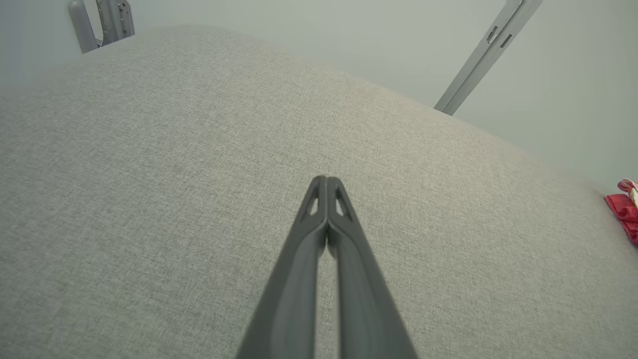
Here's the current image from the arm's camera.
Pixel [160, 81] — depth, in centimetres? 24.3 centimetres
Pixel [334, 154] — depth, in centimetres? 24.1 centimetres
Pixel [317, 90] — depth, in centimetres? 31.8 centimetres
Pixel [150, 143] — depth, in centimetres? 19.0 centimetres
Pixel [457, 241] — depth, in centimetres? 21.4 centimetres
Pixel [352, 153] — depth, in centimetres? 24.9 centimetres
